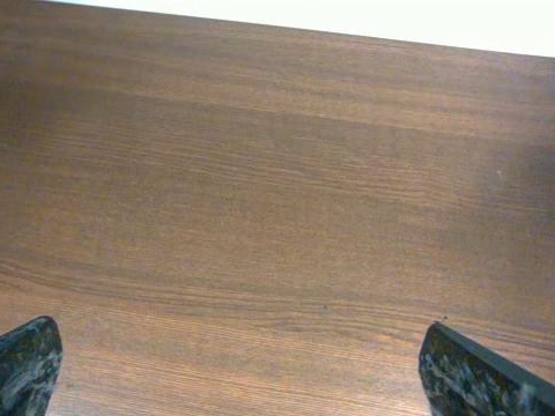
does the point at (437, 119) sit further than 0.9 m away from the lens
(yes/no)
no

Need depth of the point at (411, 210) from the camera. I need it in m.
0.473

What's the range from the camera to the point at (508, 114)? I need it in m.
0.529

